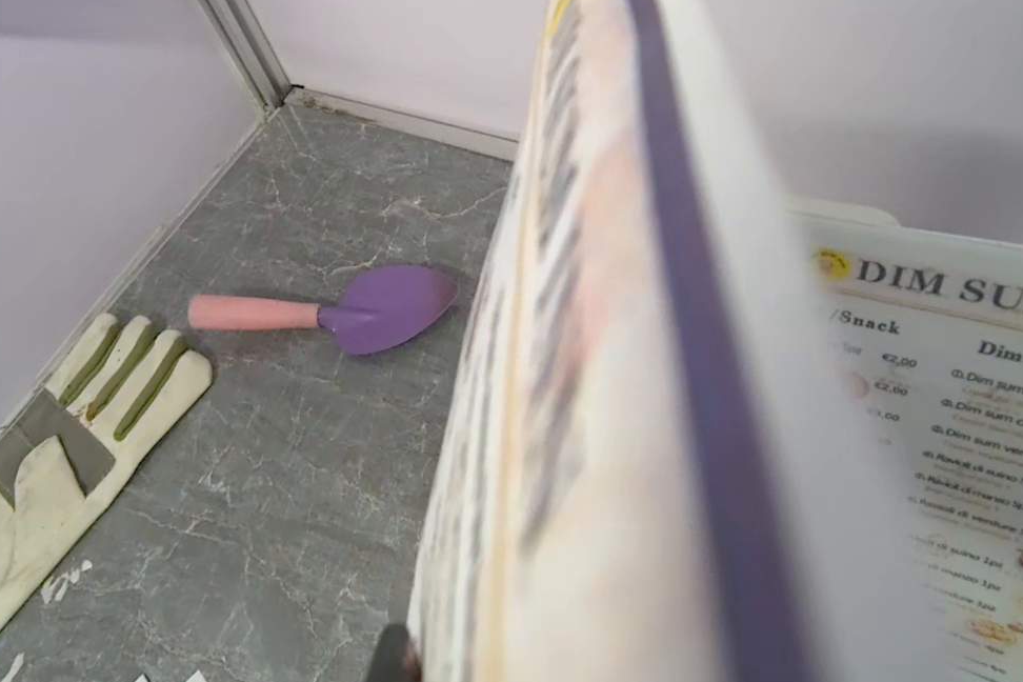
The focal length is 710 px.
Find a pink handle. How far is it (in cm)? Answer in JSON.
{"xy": [213, 308], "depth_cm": 54.6}
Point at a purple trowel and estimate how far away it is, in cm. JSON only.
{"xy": [396, 300], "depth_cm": 53.0}
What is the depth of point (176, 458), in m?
0.515
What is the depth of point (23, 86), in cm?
57.9
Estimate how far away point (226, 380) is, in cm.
54.3
